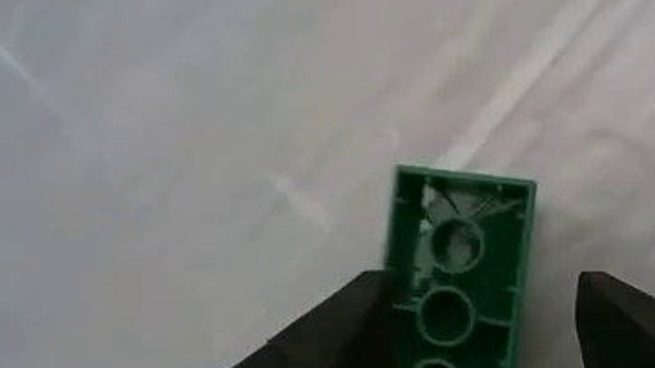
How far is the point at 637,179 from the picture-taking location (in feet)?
0.440

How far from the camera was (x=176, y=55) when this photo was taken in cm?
17.7

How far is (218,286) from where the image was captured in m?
0.165

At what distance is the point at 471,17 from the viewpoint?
15.1cm

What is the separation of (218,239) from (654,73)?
121 millimetres

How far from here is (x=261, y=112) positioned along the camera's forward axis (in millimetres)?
167

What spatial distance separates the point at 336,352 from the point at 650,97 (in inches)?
4.22

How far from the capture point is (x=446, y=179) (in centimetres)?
12.8

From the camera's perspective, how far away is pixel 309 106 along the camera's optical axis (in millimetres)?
162

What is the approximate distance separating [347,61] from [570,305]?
0.280 ft

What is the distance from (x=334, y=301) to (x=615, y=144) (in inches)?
3.42

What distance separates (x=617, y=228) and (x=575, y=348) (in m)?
0.031

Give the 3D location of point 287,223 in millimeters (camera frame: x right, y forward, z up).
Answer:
(-10, 161, -11)

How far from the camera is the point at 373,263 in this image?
0.499 ft

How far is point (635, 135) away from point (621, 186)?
13mm

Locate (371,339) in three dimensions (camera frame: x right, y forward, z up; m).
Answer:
(0.007, 0.089, -0.024)

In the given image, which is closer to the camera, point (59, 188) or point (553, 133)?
point (553, 133)

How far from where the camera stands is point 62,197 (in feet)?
0.601

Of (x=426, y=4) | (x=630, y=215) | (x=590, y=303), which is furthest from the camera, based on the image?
(x=426, y=4)

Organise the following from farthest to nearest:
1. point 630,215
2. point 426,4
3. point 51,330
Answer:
point 51,330 > point 426,4 > point 630,215

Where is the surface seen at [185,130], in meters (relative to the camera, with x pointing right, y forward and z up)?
(-0.039, 0.173, 0.015)

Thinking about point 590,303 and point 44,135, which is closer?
point 590,303

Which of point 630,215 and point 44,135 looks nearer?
point 630,215
